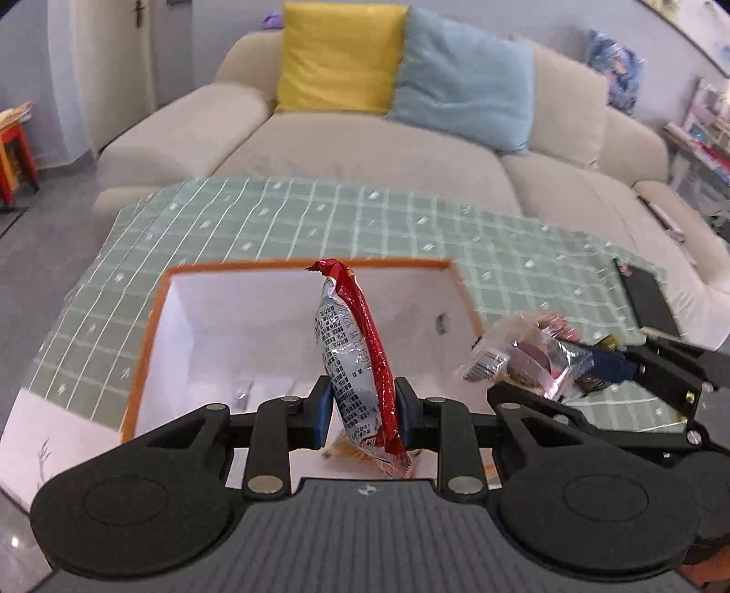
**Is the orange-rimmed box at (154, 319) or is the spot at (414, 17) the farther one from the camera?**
the spot at (414, 17)

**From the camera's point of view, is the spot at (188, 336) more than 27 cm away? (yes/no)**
yes

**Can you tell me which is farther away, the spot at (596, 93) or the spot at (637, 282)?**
the spot at (596, 93)

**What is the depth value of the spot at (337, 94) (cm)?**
approx. 89.5 cm

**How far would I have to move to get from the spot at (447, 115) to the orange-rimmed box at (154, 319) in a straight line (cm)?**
approx. 91.3 cm

